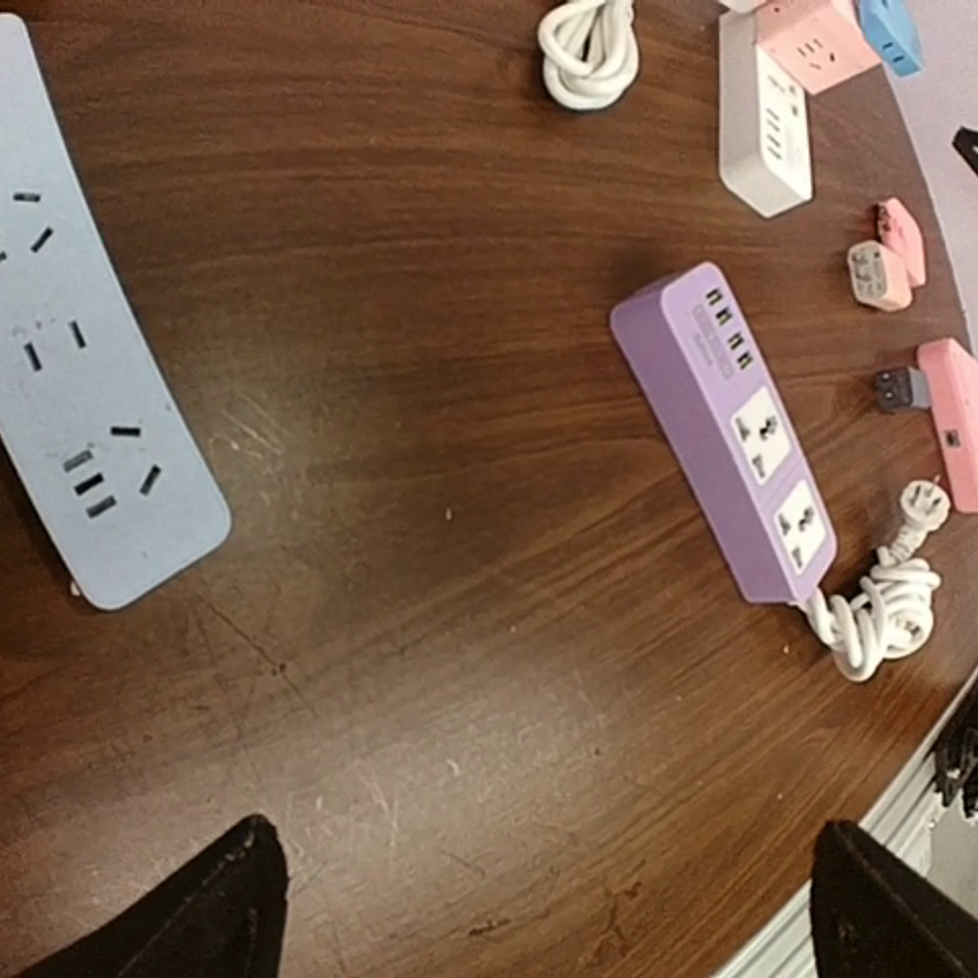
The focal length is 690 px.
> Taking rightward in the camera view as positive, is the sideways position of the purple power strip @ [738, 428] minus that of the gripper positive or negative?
Positive.
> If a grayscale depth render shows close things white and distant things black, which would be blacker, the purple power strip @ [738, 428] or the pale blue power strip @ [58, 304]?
The purple power strip.
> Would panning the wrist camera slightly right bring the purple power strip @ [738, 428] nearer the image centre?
Yes.
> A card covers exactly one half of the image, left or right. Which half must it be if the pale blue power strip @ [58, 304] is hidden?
Left.
